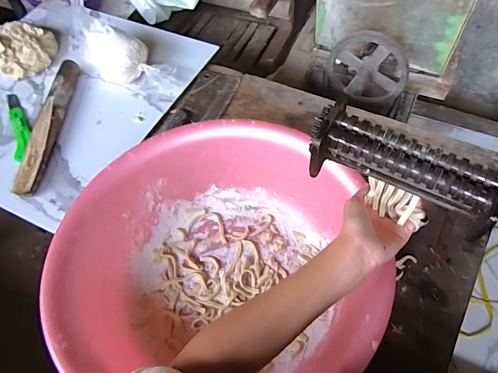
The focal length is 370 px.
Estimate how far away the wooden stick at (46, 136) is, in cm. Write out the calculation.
Opposite edges: (71, 60), (21, 195)
Physical size ≈ 26.6 cm
Size in pixels = sqrt((71 - 21)^2 + (195 - 60)^2) = 144 px
Depth = focal length * physical size / size in pixels = 370 * 26.6 / 144 = 68.3 cm
